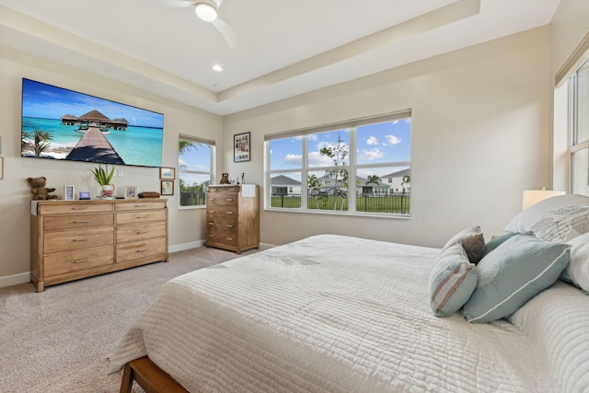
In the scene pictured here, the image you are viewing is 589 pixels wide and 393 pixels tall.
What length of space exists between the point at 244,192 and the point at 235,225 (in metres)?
0.60

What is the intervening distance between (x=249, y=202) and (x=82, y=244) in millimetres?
2336

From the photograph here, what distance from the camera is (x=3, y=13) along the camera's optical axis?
238 cm

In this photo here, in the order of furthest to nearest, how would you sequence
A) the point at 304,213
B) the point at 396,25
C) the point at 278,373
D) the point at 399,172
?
the point at 304,213
the point at 399,172
the point at 396,25
the point at 278,373

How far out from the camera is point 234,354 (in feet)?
2.84

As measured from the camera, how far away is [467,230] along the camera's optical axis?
1.48 metres

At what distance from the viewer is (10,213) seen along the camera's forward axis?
9.15 feet

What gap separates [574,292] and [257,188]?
4.15 meters

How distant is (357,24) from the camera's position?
2.62 meters

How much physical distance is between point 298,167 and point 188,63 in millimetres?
2248

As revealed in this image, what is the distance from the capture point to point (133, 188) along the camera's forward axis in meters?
3.67

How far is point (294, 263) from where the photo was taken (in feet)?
5.12

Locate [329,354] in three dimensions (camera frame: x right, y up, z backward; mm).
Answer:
(102, -468, -716)

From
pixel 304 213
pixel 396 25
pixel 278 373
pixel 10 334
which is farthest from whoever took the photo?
pixel 304 213

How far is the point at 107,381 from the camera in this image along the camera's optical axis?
1399 mm

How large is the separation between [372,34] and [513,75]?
1538mm

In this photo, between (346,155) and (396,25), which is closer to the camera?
(396,25)

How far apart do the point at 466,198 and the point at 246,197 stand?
3.21 m

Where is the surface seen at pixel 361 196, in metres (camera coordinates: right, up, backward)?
(1.00, 0.00, -3.62)

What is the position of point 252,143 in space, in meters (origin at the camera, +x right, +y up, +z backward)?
(-0.81, 1.03, -4.67)

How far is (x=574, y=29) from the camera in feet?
6.11

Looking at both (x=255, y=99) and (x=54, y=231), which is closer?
(x=54, y=231)

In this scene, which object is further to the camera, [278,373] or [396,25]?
[396,25]
